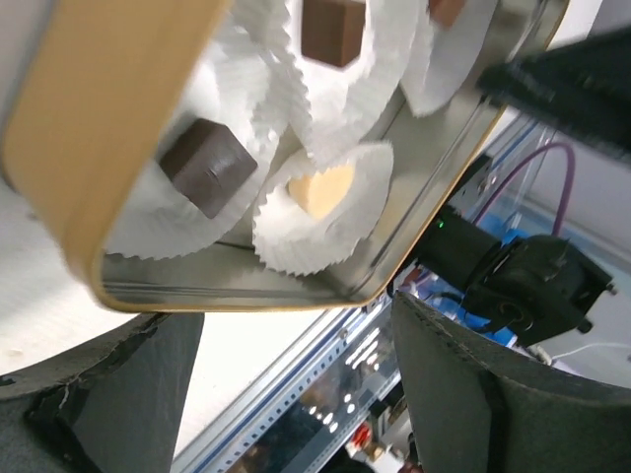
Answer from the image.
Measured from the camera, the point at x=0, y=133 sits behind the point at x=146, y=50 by 30 millimeters.
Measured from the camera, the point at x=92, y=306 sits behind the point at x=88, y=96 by 78 millimeters.
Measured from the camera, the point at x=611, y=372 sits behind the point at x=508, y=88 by 122 millimeters.
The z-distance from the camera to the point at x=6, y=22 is 100 millimeters.
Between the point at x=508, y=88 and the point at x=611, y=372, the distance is 245 millimeters.
